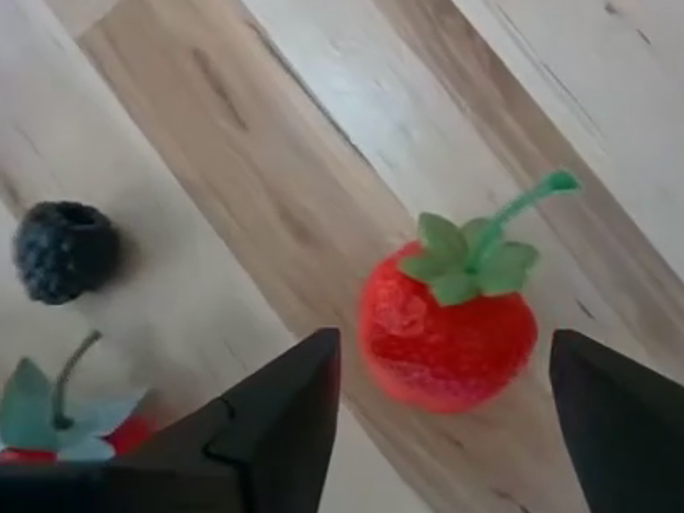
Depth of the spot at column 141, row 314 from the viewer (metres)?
0.155 metres
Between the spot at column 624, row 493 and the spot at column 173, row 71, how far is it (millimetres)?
149 millimetres
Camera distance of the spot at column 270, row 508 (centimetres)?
6.4 centimetres
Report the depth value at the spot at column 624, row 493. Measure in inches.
2.9 inches
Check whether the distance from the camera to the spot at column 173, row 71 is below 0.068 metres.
no
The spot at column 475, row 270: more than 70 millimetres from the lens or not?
yes
